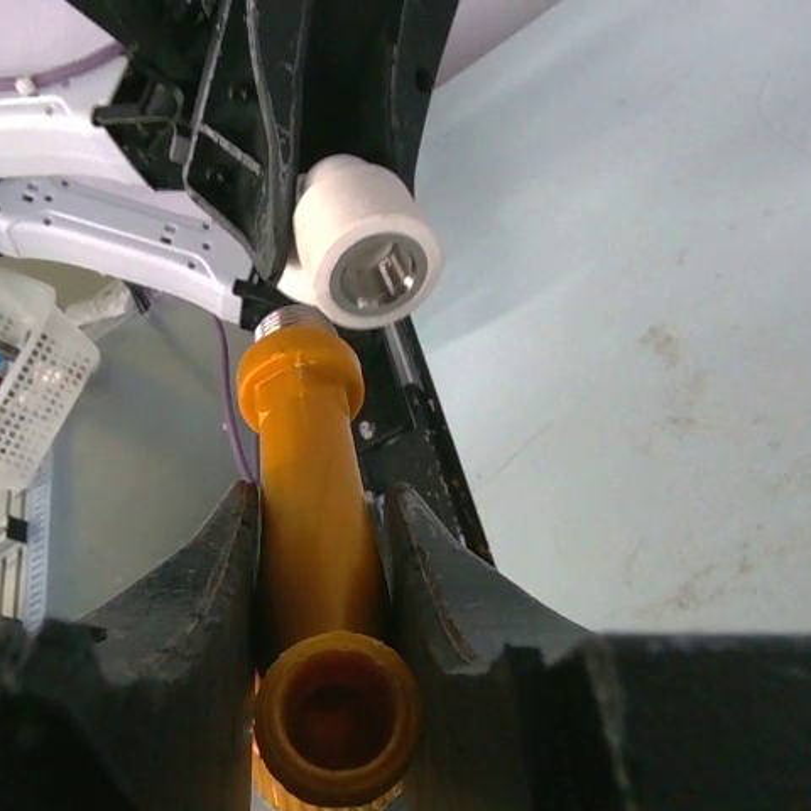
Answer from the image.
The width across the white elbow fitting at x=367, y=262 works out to 42mm.
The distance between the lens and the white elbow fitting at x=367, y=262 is 201mm.
